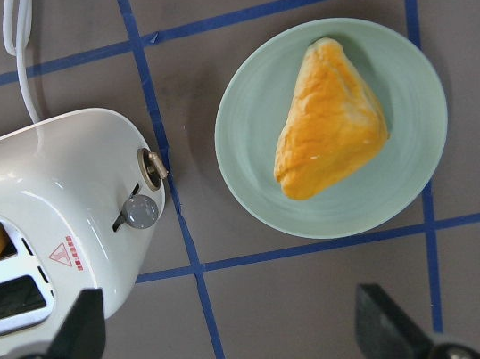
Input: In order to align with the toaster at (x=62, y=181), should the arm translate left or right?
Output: left
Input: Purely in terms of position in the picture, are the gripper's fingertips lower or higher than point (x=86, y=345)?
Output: higher
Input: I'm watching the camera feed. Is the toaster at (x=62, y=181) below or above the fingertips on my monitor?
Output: above
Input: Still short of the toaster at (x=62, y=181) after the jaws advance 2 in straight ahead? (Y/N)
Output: Y
